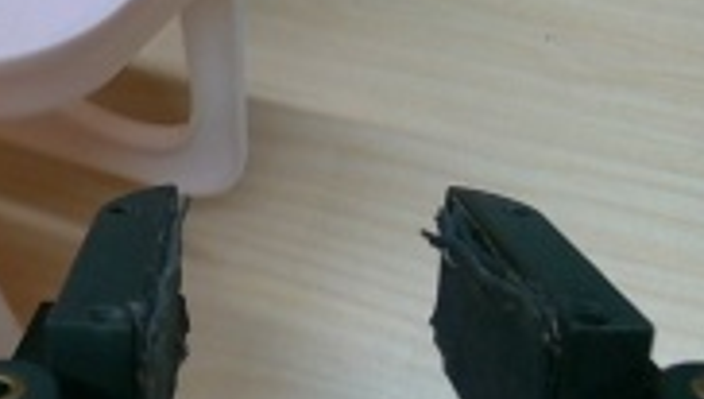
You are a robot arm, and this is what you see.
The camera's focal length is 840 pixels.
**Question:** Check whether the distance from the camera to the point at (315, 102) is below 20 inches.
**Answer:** yes

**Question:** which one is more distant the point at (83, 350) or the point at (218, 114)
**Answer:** the point at (218, 114)

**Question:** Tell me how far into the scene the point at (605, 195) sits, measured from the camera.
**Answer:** 10.6 inches

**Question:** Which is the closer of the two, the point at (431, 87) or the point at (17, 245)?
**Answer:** the point at (17, 245)

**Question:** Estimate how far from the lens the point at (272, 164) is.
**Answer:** 11.0 inches

